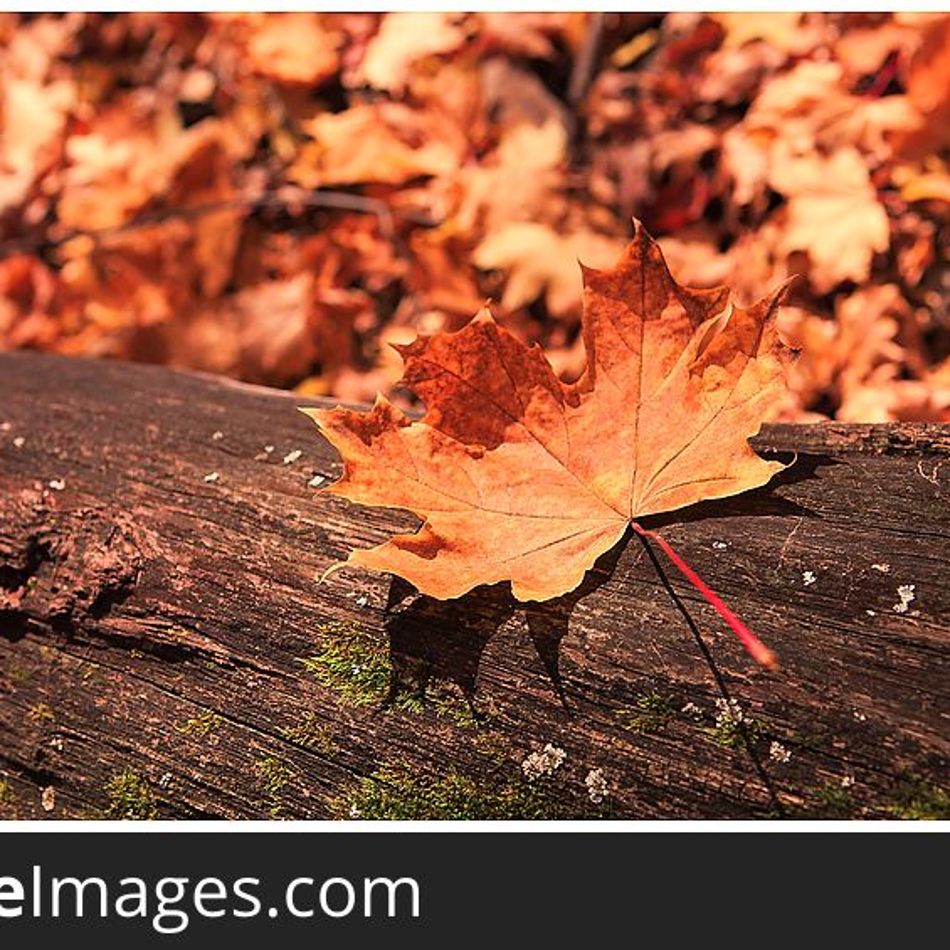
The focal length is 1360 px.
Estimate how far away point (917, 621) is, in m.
0.32
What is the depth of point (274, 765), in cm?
34.6
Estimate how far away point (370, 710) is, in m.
0.34
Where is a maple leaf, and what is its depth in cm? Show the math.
Pixel: (562, 438)
Opposite edges: (340, 565), (777, 340)
Size in pixels = √((777 − 340)² + (565 − 340)²) = 492 px
Actual size ≈ 12.5 cm
Distance from the camera = focal length × actual size ÷ size in pixels = 1360 × 12.5 ÷ 492 = 34.6 cm
